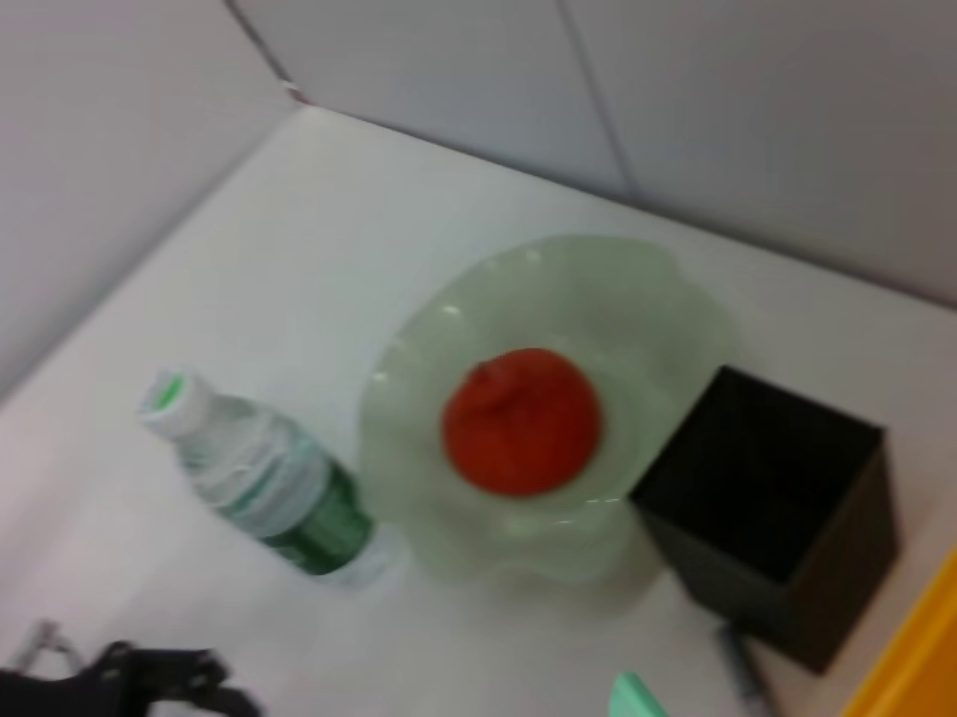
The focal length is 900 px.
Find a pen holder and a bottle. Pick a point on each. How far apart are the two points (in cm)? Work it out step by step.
Pen holder: pixel (778, 510), depth ≈ 44.5 cm
Bottle: pixel (262, 478), depth ≈ 44.6 cm
Difference across the image ≈ 25.3 cm
Depth difference = 44.6 − 44.5 = 0.1 cm
Distance = √(difference across the image² + depth difference²) = √(25.3² + 0.1²) = 25.3 cm
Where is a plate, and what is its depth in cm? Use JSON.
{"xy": [658, 320], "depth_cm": 50.5}
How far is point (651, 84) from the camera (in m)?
0.503
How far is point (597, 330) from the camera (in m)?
0.543
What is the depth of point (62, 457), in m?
0.712
